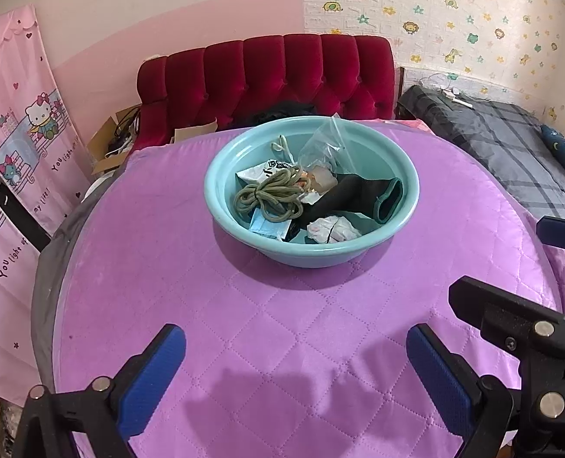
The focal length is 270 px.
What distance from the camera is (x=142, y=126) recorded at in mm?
1079

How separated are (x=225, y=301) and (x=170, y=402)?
147 millimetres

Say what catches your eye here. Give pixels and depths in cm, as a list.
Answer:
- purple quilted cloth (277,341): 28.4 cm

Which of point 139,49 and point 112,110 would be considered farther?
point 112,110

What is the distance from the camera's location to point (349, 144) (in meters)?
0.403

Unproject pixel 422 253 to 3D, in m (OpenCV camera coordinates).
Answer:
(0.195, 0.032, 0.333)

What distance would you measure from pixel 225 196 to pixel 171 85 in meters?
1.047

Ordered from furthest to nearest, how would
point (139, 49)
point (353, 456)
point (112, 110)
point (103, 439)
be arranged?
point (112, 110)
point (139, 49)
point (353, 456)
point (103, 439)

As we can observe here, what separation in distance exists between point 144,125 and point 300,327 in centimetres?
120.3

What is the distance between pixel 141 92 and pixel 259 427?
4.476 ft

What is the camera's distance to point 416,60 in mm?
1148

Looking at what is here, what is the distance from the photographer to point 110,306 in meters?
0.316

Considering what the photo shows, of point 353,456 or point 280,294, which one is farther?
point 280,294

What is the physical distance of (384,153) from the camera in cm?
35.9

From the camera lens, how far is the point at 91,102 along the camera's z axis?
1.125m

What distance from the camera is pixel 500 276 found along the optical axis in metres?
0.288

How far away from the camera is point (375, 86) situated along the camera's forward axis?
3.637ft

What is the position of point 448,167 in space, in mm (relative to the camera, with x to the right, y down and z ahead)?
(325, -128, 444)
